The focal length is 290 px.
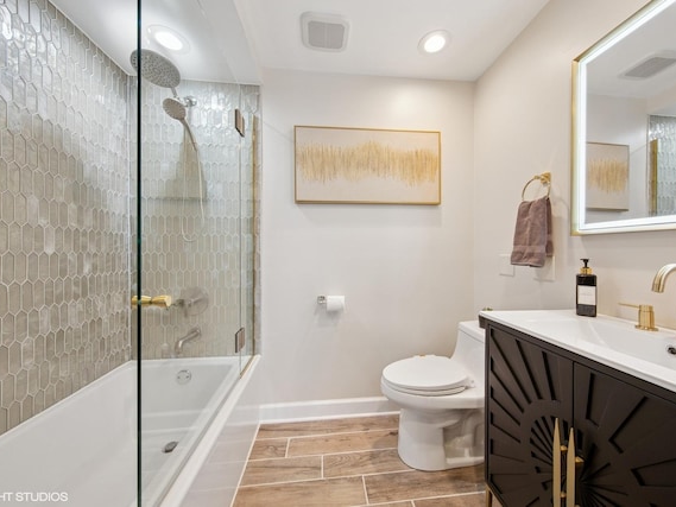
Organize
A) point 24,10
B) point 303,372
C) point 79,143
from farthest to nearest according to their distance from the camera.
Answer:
point 303,372 > point 79,143 > point 24,10

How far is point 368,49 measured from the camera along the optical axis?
165 centimetres

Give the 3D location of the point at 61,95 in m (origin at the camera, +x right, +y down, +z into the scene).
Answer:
(-1.19, -0.68, 1.29)

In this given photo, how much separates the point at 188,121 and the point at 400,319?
5.31 ft

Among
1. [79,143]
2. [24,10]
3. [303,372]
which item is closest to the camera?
[24,10]

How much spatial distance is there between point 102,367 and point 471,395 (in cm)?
181

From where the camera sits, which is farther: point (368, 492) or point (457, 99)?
point (457, 99)

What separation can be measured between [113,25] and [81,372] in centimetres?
161

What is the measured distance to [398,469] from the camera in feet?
4.63

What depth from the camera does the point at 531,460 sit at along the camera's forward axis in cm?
87

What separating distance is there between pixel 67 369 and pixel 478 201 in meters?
2.36

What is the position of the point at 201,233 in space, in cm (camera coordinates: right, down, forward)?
(-63, -9, 137)

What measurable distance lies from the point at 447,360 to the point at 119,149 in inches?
86.0

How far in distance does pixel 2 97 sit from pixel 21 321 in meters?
0.81

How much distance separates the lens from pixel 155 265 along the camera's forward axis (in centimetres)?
103

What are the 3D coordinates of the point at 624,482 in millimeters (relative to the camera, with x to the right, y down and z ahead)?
(635, 507, 602)

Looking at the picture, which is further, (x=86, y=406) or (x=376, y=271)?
(x=376, y=271)

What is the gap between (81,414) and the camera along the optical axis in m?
1.28

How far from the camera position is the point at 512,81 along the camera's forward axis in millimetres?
1558

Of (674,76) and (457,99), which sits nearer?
(674,76)

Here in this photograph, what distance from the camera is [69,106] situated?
1.33 meters

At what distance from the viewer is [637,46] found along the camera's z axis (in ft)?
3.12

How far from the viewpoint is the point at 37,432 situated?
1097 millimetres
